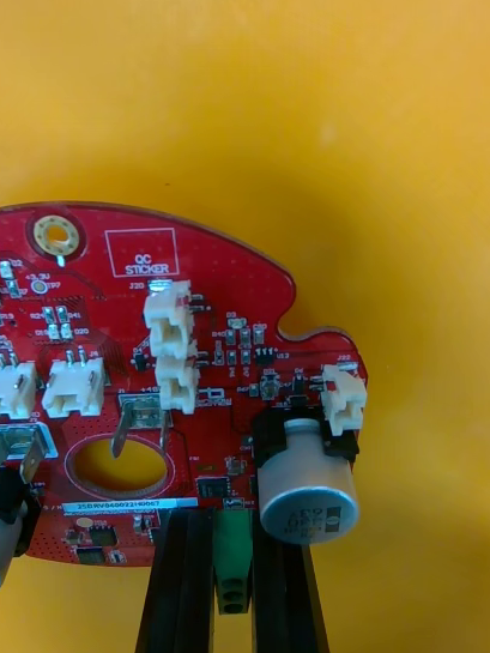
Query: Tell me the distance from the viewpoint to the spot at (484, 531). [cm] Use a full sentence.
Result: The estimated depth of the spot at (484, 531) from the camera is 10.8 cm.
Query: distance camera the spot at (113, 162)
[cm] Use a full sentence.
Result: The spot at (113, 162) appears at a camera distance of 7.2 cm.
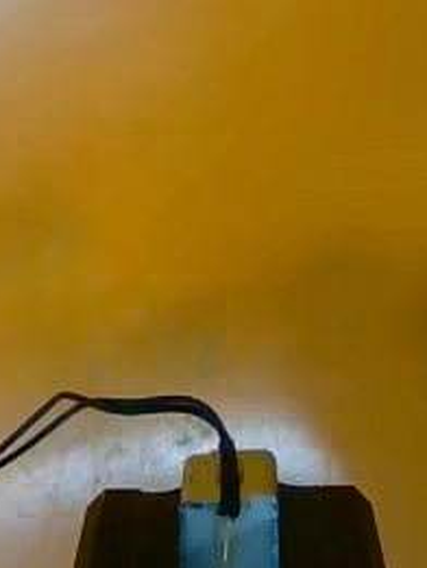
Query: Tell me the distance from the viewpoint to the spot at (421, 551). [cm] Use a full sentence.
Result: The estimated depth of the spot at (421, 551) from the camera is 15.0 cm.
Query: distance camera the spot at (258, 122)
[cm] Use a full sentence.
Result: The spot at (258, 122) appears at a camera distance of 11.7 cm.
